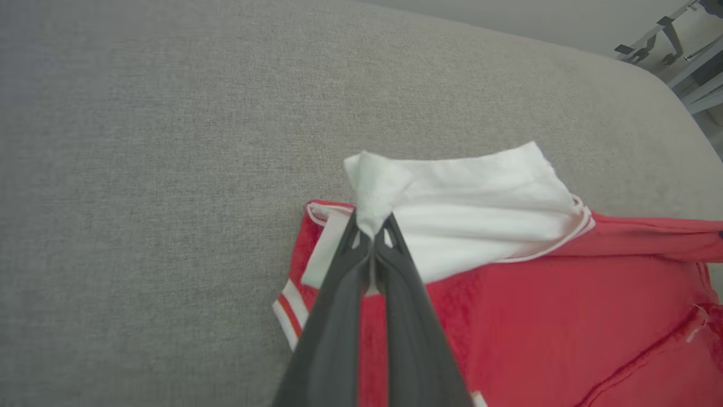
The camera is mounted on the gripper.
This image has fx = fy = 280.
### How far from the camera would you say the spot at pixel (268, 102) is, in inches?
Estimated at 7.8 inches.

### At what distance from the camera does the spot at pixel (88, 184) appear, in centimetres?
14.9 centimetres from the camera.

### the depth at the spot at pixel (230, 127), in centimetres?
Somewhere near 18.4 centimetres.

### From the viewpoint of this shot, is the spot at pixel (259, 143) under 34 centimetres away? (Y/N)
Y

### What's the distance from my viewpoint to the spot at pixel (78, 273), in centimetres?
It's roughly 13.3 centimetres from the lens.

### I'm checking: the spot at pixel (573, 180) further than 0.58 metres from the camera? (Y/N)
N

